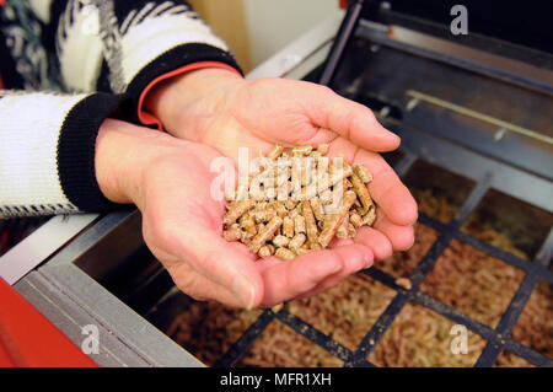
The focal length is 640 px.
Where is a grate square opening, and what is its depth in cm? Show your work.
Pixel: (423, 342)
Edges: (380, 339), (484, 344)
Size in pixels = √((484 - 380)² + (344 - 339)²) = 104 px
True size ≈ 8.5 cm
Distance from the camera = focal length × true size / size in pixels = 640 × 8.5 / 104 = 52.3 cm
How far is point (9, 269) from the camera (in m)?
0.400
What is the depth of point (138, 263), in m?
0.471
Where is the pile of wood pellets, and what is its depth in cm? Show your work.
Pixel: (299, 203)
Edges: (224, 224), (371, 178)
Size in pixels = √((371 - 224)² + (224 - 178)²) = 154 px
True size ≈ 10.5 cm
Distance from the camera = focal length × true size / size in pixels = 640 × 10.5 / 154 = 43.6 cm
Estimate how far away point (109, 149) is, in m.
0.422
